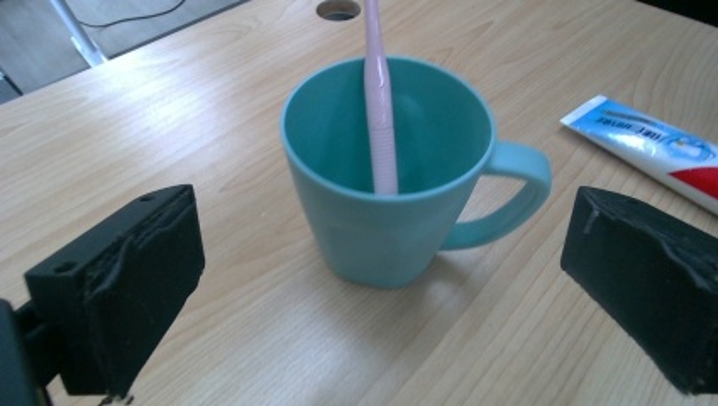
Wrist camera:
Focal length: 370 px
**Question:** how far away is the toothbrush @ (378, 110) from the camera in this shot
[A] 8 cm
[B] 17 cm
**Answer:** B

**Question:** From the camera's point of view, which is nearer: the mug @ (390, 212) or the point at (662, 339)?
[A] the point at (662, 339)
[B] the mug @ (390, 212)
**Answer:** A

**Question:** Which one is deeper in the image, the point at (561, 164) or the point at (314, 389)?
[A] the point at (561, 164)
[B] the point at (314, 389)
**Answer:** A

**Question:** Check which of the point at (573, 266) and the point at (317, 117) is farther from the camera.
[A] the point at (317, 117)
[B] the point at (573, 266)
**Answer:** A

